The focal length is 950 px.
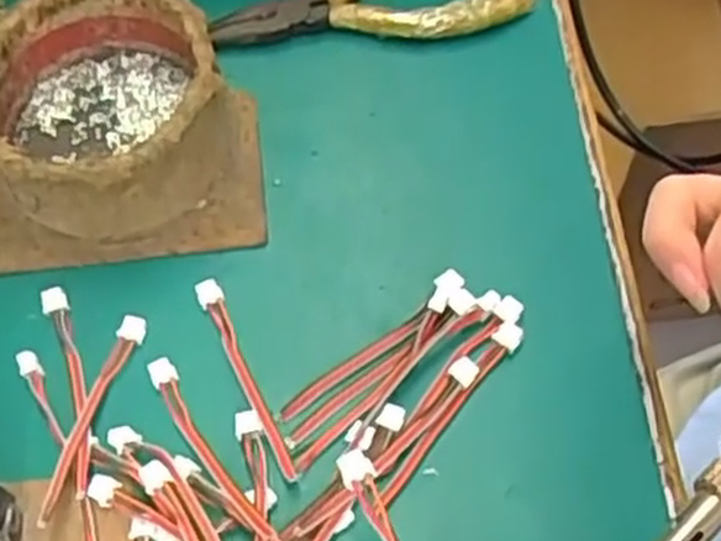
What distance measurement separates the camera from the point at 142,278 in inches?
12.71

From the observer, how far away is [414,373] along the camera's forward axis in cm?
30.0

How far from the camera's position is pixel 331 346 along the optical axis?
310 mm

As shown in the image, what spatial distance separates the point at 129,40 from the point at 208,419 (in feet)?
0.494

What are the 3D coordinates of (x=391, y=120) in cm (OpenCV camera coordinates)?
(1.1, -5.4, 35.5)

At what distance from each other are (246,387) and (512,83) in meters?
0.156

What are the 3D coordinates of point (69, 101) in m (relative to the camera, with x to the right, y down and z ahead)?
(-0.107, -0.060, 0.353)

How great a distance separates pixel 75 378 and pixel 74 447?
25 mm

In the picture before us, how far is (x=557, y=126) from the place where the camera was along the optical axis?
35.8 cm

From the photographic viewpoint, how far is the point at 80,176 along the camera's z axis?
0.967 feet

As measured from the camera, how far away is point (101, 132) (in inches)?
13.71

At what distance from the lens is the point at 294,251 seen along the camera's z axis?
1.078ft

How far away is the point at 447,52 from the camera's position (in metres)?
0.367

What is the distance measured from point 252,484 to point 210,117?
0.119 meters

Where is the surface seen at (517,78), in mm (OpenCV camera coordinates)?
(59, -71, 367)

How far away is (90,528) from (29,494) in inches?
0.94

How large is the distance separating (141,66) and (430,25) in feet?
0.355

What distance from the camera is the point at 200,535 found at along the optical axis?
272 mm
